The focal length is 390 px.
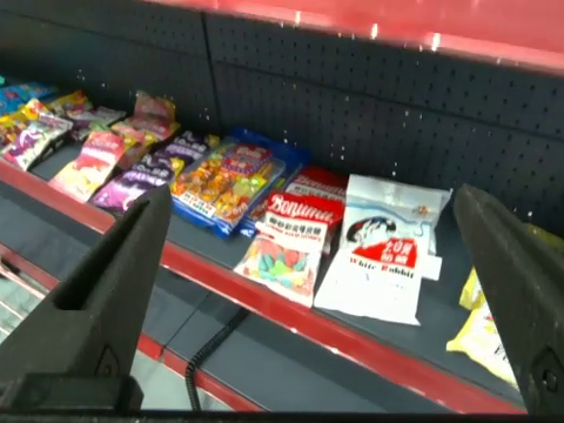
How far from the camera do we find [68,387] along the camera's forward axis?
0.06m

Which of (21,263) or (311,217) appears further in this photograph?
(21,263)

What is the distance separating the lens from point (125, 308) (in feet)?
0.30

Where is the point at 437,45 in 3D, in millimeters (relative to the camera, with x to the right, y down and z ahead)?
(88, -94, 217)

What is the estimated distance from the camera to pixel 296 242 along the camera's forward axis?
0.57 meters

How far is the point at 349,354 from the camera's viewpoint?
0.52 meters

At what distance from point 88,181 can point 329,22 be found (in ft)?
2.05

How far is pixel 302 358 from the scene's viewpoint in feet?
2.94

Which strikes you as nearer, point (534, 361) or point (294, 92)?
point (534, 361)

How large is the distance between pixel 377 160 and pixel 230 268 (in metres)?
0.32

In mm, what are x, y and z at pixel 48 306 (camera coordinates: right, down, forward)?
(-49, 20, 80)

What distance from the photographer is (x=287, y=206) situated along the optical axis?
61.1cm

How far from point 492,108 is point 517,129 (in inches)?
1.83

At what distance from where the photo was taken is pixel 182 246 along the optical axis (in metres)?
0.61

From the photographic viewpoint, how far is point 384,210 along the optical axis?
1.912 feet

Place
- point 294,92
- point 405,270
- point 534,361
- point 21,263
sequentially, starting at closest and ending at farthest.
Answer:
point 534,361, point 405,270, point 294,92, point 21,263

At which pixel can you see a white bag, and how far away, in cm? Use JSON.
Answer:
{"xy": [389, 246], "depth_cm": 54.5}
